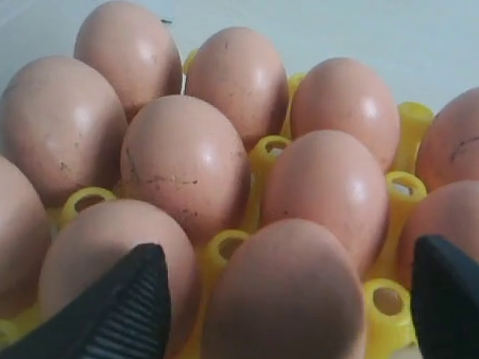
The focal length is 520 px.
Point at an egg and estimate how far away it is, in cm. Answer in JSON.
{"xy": [284, 334], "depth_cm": 11.5}
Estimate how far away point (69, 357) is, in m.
0.074
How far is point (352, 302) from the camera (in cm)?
12.4
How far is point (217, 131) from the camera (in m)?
0.163
